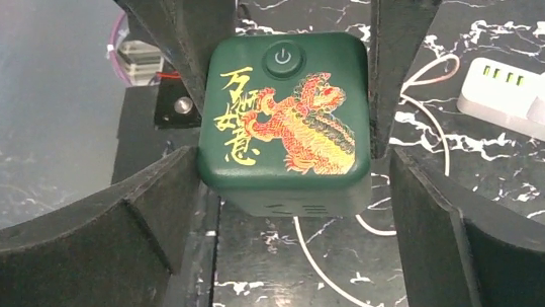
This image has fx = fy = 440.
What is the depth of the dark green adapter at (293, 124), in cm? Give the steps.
Real size ≈ 5.5 cm
Edge pixels: (203, 126), (369, 124)
Size in pixels = √((369 - 203)² + (126 - 124)²) = 166 px
Depth = focal length · real size / size in pixels = 440 · 5.5 / 166 = 14.6 cm
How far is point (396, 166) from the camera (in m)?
0.137
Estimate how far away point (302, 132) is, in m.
0.141
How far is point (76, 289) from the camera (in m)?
0.073
